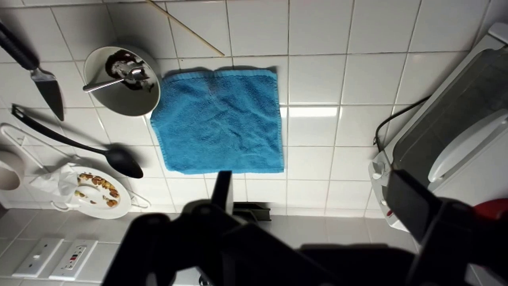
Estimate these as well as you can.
(1) Does the blue towel fit in 50 centimeters of space side to side?
Solution: yes
